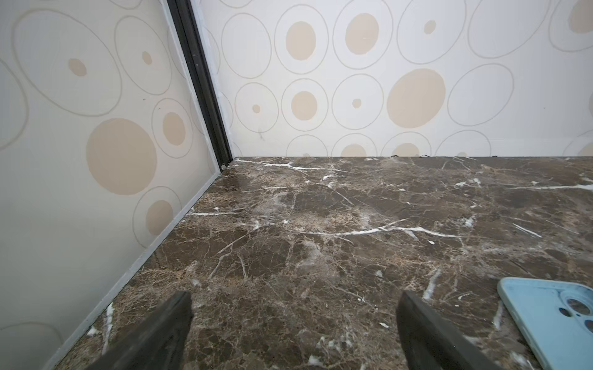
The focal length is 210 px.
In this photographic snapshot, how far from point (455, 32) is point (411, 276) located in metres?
0.39

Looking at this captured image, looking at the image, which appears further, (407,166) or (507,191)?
(407,166)

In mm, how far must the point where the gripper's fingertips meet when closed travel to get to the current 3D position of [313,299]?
134

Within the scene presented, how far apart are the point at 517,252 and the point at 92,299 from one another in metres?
0.52

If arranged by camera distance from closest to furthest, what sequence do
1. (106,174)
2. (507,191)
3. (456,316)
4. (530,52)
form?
(456,316)
(106,174)
(507,191)
(530,52)

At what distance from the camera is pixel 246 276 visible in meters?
0.24

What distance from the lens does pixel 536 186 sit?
318 millimetres

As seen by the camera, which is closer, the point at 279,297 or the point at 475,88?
the point at 279,297

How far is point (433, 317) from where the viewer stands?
0.07 m

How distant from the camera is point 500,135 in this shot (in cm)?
41.8

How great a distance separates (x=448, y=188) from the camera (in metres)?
0.33

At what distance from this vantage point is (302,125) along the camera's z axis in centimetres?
48.2

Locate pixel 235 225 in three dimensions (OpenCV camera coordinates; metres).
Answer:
(-0.087, 0.057, 0.311)

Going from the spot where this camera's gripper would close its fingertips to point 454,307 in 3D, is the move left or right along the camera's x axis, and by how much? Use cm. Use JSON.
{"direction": "right", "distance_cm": 15.1}

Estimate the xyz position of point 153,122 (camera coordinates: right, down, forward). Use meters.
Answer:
(-0.241, -0.100, 0.355)

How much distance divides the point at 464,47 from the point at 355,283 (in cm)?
42.3

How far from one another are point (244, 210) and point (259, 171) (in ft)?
0.39

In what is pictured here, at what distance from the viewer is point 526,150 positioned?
420 millimetres

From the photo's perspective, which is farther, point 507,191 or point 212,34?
point 212,34

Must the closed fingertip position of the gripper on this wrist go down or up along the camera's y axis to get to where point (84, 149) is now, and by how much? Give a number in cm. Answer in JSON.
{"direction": "up", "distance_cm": 9.3}

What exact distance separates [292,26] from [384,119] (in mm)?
251

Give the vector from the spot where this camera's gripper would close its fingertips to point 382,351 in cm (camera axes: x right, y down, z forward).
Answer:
(7.5, 7.9, 7.9)

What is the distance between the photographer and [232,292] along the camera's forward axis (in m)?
0.23

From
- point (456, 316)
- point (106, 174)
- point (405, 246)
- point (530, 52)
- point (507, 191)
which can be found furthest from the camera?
point (530, 52)

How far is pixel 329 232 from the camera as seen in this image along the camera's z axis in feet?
0.93

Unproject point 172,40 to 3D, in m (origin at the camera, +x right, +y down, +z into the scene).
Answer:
(-0.231, -0.259, 0.396)

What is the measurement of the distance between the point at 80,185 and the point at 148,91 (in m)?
0.18
